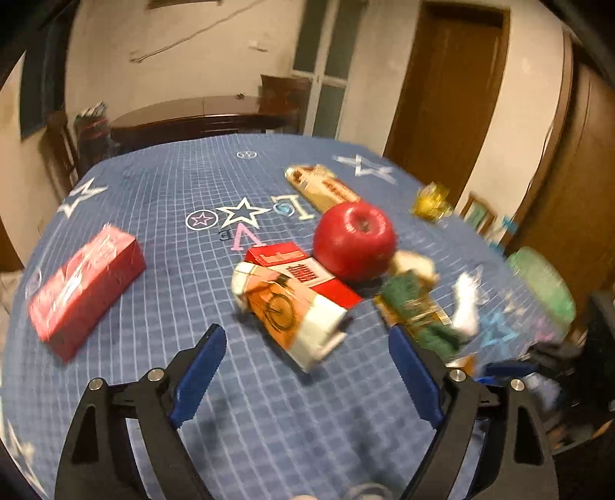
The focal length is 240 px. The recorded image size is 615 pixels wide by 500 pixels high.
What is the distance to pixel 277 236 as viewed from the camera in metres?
0.262

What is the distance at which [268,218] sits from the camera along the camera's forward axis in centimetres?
28.6

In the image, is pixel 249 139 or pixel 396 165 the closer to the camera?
pixel 249 139

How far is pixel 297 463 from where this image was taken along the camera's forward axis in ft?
0.355

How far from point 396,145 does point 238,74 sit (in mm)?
1516

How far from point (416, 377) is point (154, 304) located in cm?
20.1

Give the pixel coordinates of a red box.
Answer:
[85,289]

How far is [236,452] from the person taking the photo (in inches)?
4.21

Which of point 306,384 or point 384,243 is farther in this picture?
point 384,243

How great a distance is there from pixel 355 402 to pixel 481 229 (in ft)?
4.979

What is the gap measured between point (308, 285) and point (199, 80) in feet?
6.808

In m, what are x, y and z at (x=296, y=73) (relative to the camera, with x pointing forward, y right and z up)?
(1.626, -0.104, 1.704)

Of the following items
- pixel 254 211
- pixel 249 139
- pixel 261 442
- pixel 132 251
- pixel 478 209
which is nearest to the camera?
pixel 261 442

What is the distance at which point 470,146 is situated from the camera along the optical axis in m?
1.280

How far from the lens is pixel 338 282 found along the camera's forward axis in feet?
0.662

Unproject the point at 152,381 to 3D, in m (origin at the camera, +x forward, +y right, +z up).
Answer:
(0.061, -0.055, -0.042)

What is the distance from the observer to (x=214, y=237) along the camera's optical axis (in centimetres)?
24.6

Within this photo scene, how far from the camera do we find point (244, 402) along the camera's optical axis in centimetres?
13.4
